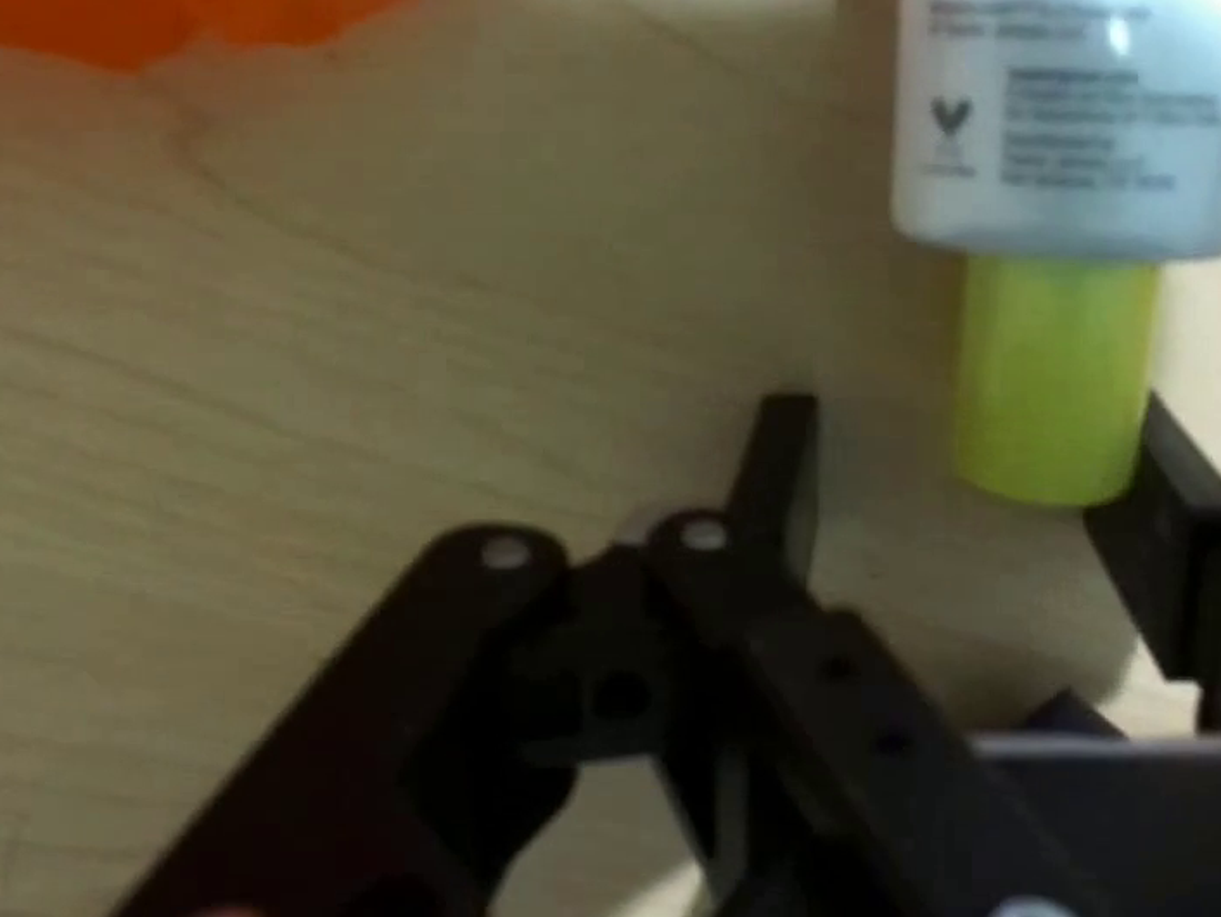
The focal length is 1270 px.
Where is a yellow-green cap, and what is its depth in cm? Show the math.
Pixel: (1057, 315)
Endpoints: (1044, 504), (1063, 261)
Size in the image = sqrt((1063 - 1044)**2 + (504 - 261)**2) = 244 px
Real size ~ 2.8 cm
Depth = focal length * real size / size in the image = 1270 * 2.8 / 244 = 14.6 cm
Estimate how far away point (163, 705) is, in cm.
17.4
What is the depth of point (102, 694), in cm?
17.2
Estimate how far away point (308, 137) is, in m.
0.15
